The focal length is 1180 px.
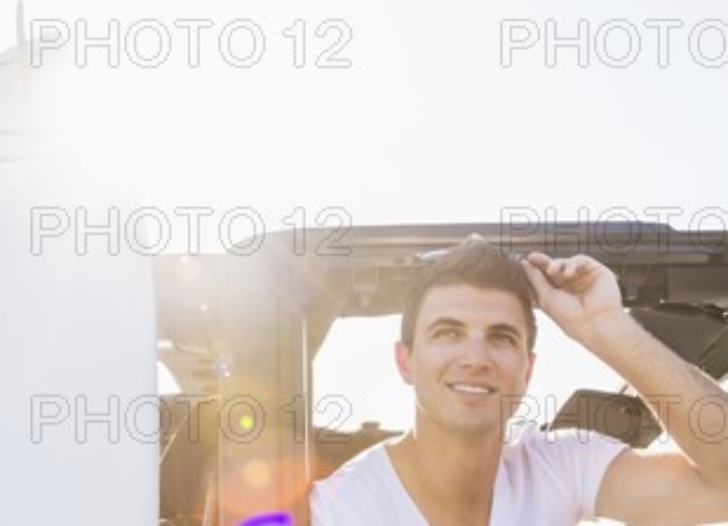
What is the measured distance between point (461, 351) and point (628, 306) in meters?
0.35

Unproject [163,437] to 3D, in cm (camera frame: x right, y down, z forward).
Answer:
(-45, 39, 259)

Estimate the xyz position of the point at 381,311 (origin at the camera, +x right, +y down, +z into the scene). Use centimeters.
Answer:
(4, 10, 250)

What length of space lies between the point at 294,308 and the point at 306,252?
0.11 m

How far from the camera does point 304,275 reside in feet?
7.24

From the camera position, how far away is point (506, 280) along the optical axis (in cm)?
249

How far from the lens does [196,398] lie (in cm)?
252

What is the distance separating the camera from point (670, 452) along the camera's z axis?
265 cm

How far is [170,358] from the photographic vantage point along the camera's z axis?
2547 millimetres

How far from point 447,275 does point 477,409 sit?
331 mm

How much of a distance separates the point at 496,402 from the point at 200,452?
0.64m

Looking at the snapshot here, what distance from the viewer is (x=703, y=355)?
2966 millimetres

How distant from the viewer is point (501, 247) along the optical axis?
237cm

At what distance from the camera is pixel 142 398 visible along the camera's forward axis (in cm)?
228

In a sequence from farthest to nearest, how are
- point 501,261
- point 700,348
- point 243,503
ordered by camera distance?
point 700,348
point 501,261
point 243,503

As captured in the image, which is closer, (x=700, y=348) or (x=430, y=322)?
(x=430, y=322)

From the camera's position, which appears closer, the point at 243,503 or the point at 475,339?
the point at 243,503

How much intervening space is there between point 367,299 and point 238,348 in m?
0.32

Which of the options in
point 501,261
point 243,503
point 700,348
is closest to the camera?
point 243,503

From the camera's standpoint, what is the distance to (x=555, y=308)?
2.30m

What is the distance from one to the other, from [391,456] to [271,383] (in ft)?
2.04

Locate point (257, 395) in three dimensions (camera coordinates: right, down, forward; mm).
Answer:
(-192, 238, 2096)

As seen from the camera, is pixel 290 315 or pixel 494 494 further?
pixel 494 494
